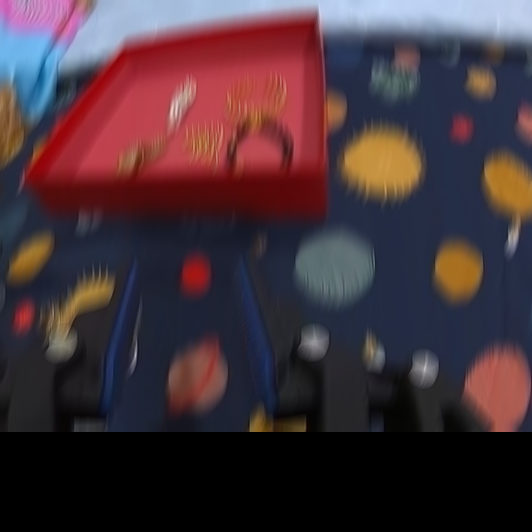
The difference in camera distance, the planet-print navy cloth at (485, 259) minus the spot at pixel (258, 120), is -113 mm.
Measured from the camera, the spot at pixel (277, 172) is 219 mm away.
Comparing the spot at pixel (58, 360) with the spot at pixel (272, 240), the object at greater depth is the spot at pixel (272, 240).
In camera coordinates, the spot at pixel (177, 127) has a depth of 345 mm.
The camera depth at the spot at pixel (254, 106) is 346 mm.
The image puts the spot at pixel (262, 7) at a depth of 433 mm.
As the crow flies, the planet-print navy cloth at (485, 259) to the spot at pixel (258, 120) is 220 mm.
